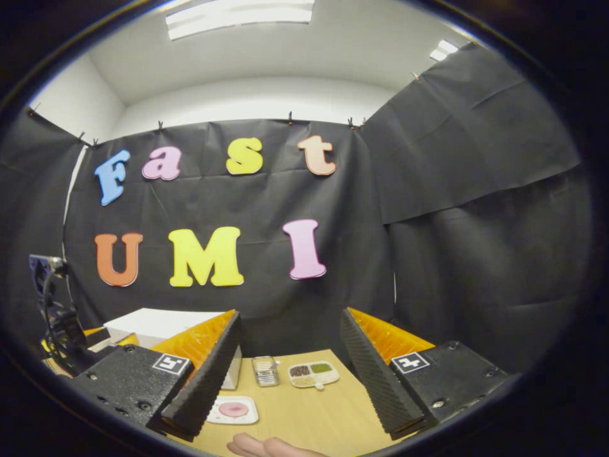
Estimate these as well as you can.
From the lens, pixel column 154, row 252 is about 754mm away.
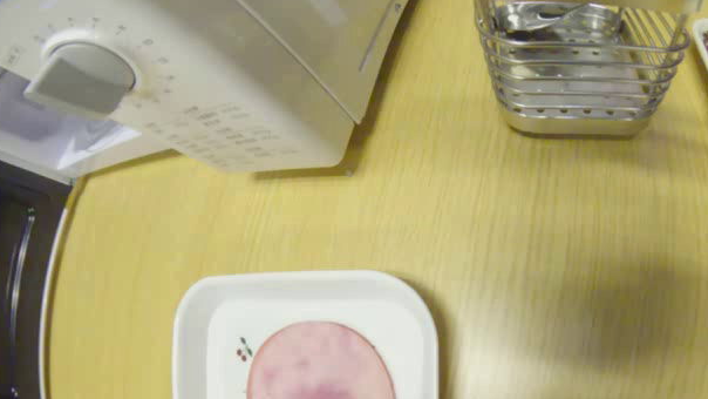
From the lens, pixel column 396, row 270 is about 166mm away.
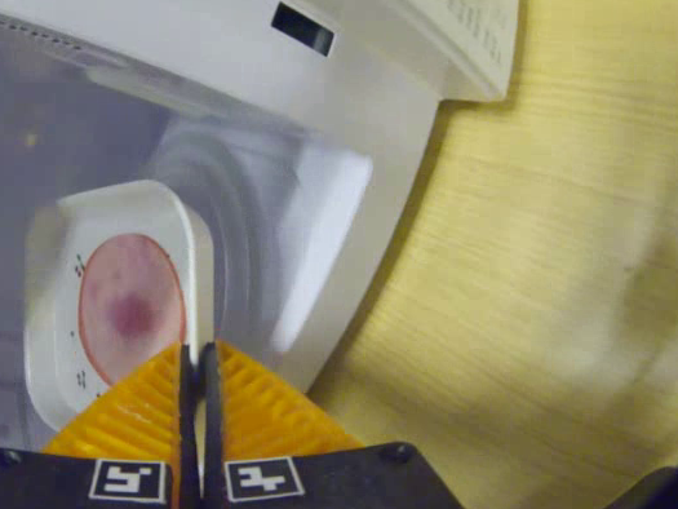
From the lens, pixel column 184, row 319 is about 144mm away.
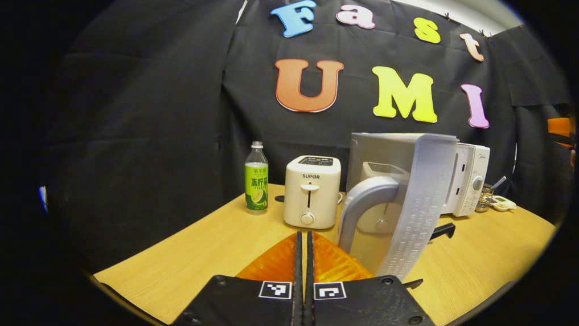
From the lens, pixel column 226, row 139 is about 765mm away.
